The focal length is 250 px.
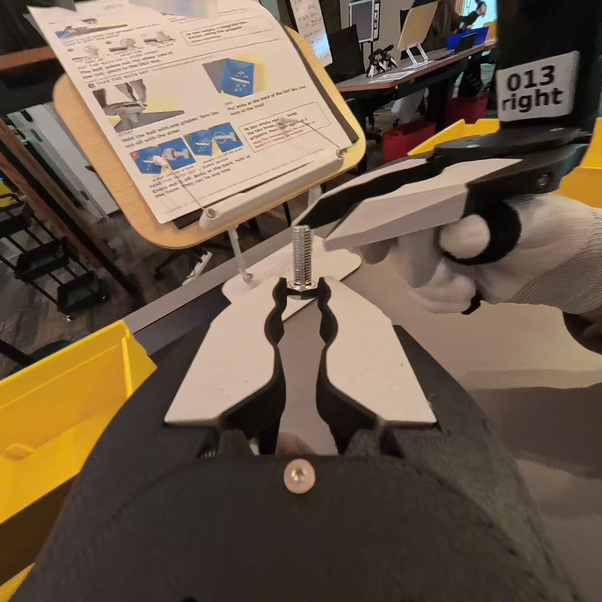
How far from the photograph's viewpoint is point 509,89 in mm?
152

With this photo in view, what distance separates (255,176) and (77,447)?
0.40m

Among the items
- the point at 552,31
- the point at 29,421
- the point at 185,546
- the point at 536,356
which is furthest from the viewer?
the point at 29,421

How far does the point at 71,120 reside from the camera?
10.84 inches

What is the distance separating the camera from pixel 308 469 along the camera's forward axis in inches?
1.98

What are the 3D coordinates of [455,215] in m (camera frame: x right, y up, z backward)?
(0.070, 0.038, -0.114)

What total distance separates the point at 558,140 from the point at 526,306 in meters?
0.27

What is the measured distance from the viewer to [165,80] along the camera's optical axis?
30.6 centimetres

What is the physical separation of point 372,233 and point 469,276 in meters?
0.11

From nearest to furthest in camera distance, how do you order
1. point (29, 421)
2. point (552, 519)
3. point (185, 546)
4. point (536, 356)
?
point (185, 546)
point (552, 519)
point (536, 356)
point (29, 421)

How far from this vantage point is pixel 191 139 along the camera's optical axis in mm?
305

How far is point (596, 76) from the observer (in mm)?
129

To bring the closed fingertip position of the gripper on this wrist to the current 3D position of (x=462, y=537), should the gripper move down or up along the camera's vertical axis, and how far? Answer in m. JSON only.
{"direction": "down", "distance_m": 0.049}

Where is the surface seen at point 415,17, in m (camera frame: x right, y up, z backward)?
(0.845, 2.095, -1.868)

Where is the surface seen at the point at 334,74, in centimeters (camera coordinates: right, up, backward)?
(33.4, 228.4, -255.0)

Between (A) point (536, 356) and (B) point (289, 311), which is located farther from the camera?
(B) point (289, 311)

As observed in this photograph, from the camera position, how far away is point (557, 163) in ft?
0.36

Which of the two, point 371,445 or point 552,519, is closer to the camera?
point 371,445

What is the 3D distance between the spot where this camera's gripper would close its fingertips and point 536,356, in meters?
0.30

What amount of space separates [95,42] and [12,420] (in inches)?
17.84

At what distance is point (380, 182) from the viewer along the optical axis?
0.500ft

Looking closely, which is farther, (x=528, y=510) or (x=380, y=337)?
(x=380, y=337)

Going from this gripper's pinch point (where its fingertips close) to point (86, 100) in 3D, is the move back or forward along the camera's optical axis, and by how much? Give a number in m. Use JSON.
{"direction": "forward", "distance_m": 0.136}

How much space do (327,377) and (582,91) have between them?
0.660 feet

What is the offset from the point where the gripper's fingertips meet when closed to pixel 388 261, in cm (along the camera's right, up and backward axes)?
(15.1, 5.7, -29.1)

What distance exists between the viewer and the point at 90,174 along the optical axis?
2.88 m

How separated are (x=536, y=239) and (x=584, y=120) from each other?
0.238ft
